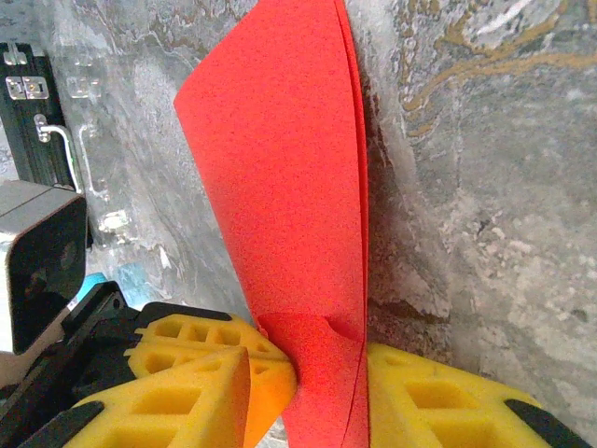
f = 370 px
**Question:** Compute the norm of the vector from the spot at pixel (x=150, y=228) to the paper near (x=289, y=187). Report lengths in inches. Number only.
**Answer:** 7.7

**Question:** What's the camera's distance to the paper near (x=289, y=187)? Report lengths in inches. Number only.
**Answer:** 4.7

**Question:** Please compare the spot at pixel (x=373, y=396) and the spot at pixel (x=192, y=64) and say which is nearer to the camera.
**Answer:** spot at pixel (x=373, y=396)

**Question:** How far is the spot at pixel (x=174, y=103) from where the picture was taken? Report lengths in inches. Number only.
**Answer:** 6.7

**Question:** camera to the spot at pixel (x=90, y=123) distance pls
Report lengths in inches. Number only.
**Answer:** 14.5

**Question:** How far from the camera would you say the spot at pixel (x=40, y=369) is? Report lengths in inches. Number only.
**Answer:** 5.3

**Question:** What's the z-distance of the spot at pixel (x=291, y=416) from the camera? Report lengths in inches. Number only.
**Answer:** 6.2

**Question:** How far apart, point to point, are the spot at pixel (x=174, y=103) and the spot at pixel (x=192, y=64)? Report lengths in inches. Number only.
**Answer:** 0.8

